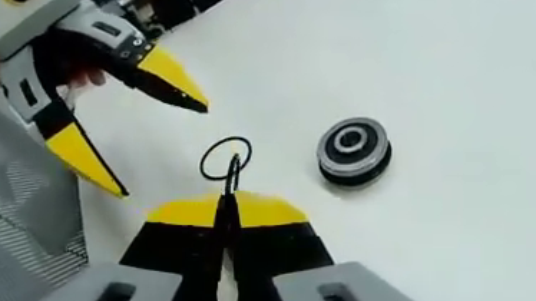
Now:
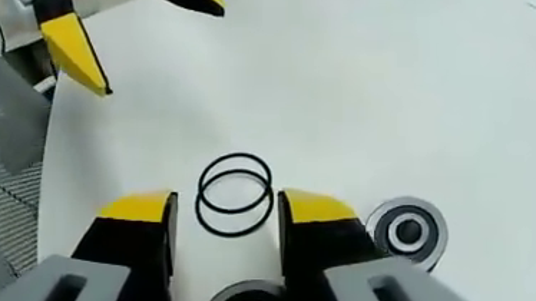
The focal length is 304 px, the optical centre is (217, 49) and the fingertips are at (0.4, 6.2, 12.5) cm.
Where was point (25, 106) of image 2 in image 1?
[56, 178]
